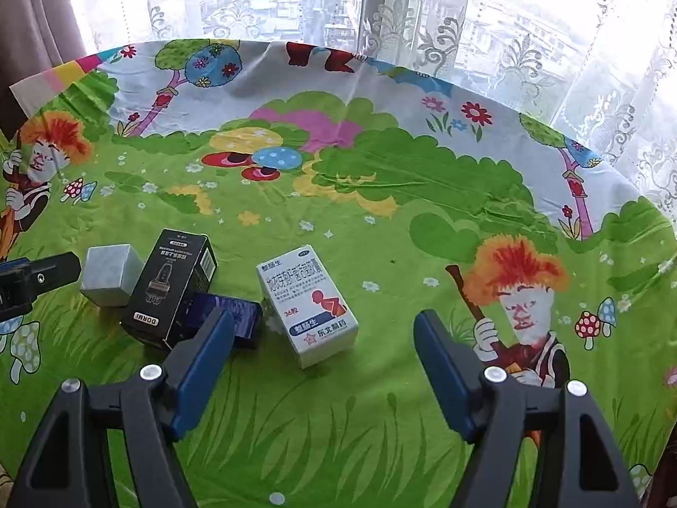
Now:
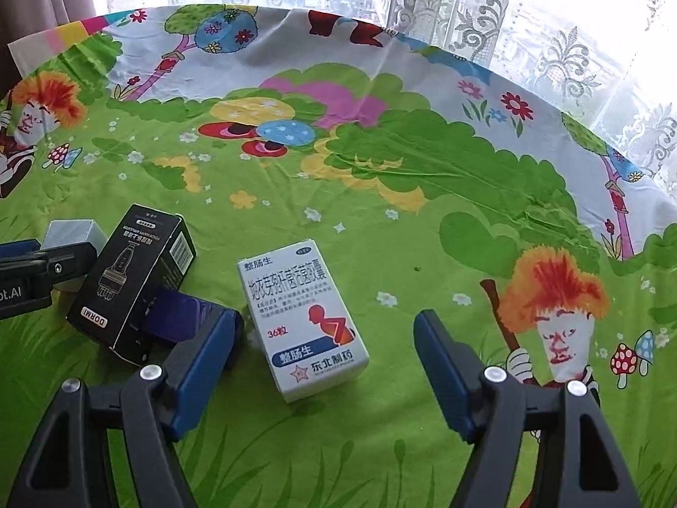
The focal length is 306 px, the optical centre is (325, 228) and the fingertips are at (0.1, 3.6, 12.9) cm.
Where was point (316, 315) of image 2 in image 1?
[317, 298]
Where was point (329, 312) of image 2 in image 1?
[326, 294]
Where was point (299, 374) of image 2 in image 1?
[309, 339]
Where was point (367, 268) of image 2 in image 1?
[353, 263]
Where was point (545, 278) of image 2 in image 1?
[504, 261]
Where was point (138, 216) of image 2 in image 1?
[171, 238]
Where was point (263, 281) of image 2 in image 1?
[276, 277]
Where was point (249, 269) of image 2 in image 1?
[265, 269]
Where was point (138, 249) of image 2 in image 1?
[175, 263]
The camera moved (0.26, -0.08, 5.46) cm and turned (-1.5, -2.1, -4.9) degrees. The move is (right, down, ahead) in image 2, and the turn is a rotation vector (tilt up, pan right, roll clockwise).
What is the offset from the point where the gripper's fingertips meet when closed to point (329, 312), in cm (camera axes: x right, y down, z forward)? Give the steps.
Match in image 1: (326, 294)
Lens distortion: small
With the camera's turn undone = (326, 294) rotated by (1.5, 2.1, 4.9) degrees = (332, 286)
Shift in y = 286 − 312 = -26 px
Pixels from centre = 286 − 228 = 58 px
Depth = (focal length × move down − pixels from centre × move ahead) ÷ shift = (306 × (-0.08) − 58 × 5.46) ÷ (-26) = (-24.48 − 316.68) ÷ (-26) = -341.16 ÷ (-26) = 13.1 cm
Right of the camera = (x − centre x) × depth ÷ focal length = (329 − 325) × 13.1 ÷ 306 = 0.2 cm
Down from the camera = (y − centre y) × depth ÷ focal length = (312 − 228) × 13.1 ÷ 306 = 3.6 cm
From the fingertips = (right, down, depth) − fingertips = (0.2, 3.6, 13.1) − (0.1, 3.6, 12.9) = (0.1, 0.0, 0.2) cm
Would closing now pinch that exact spot? yes
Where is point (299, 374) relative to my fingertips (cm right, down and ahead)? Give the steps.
Match in image 1: (309, 339)
Lens distortion: too large to triangulate
Estimated depth ≈ 11.2 cm
Right of the camera ≈ -1.0 cm
Down from the camera ≈ 5.8 cm
From the fingertips = (right, down, depth) − fingertips = (-1.0, 5.8, 11.2) − (0.1, 3.6, 12.9) = (-1.1, 2.2, -1.7) cm
Would closing now pinch that exact spot? maybe
